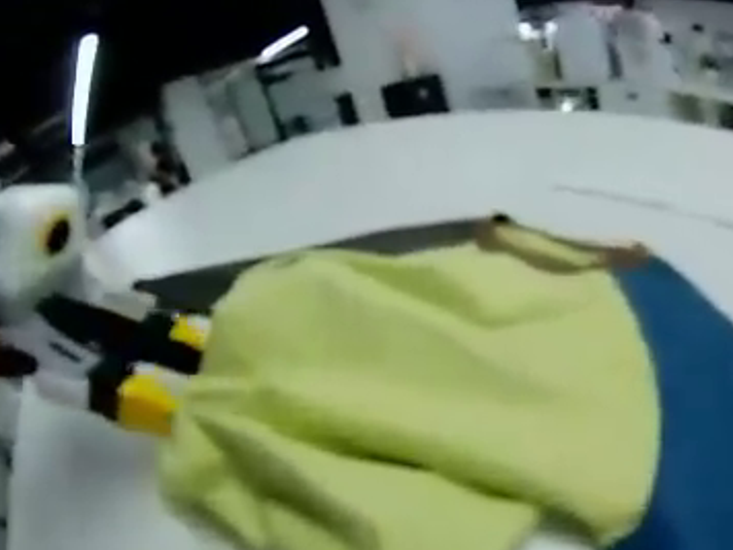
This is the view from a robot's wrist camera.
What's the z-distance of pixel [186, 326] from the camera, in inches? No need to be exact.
10
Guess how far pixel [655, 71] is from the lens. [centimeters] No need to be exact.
174
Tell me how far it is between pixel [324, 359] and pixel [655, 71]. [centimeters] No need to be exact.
247
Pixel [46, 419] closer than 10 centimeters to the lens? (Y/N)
N
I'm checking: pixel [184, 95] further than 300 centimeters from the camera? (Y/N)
Y
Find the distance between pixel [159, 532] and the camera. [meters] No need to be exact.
0.16
